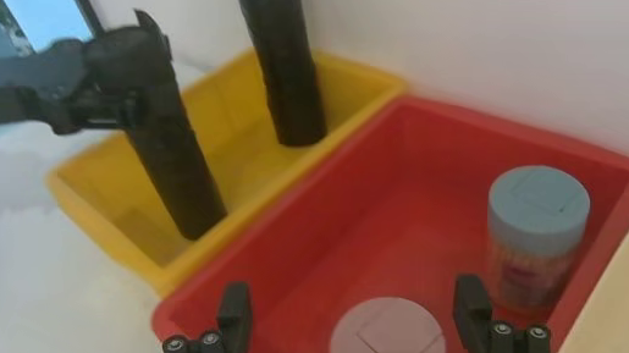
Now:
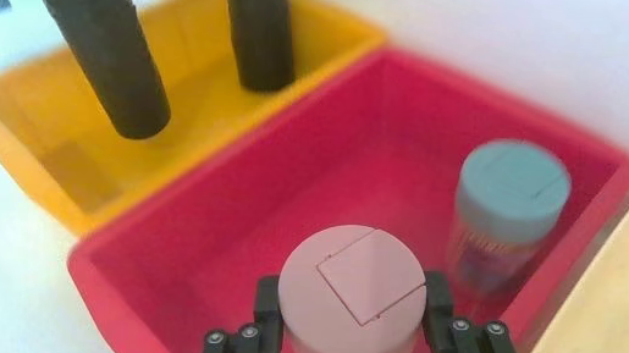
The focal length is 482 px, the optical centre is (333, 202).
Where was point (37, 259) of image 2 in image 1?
[115, 318]
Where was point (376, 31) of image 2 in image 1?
[396, 79]
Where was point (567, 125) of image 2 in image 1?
[582, 144]
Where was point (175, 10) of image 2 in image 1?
[214, 84]
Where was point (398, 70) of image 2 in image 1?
[420, 113]
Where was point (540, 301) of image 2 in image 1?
[577, 304]
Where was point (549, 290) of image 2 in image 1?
[583, 294]
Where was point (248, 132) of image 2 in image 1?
[294, 184]
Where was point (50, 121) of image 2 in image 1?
[115, 194]
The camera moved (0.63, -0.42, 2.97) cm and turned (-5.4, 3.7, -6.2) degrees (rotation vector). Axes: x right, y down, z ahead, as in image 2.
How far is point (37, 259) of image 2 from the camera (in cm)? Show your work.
Same point in image 1: (115, 318)
Lens distortion: small
Corrected for the turn = (115, 318) rotated by (5.4, -3.7, 6.2) degrees = (71, 248)
Shift in x = 71 - 37 = 34 px
Pixels from centre = 71 - 333 = -262 px
Depth = (focal length * move right - pixels from centre * move ahead) / shift = (482 * 0.63 - (-262) * 2.97) / 34 = (303.66 - (-778.14)) / 34 = 1081.8 / 34 = 31.8 cm
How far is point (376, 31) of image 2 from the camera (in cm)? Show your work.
Same point in image 1: (396, 79)
Lens distortion: small
Corrected for the turn = (396, 79) rotated by (5.4, -3.7, 6.2) degrees = (382, 37)
Shift in x = 382 - 376 = 6 px, too small to triangulate
Depth: about 34.4 cm
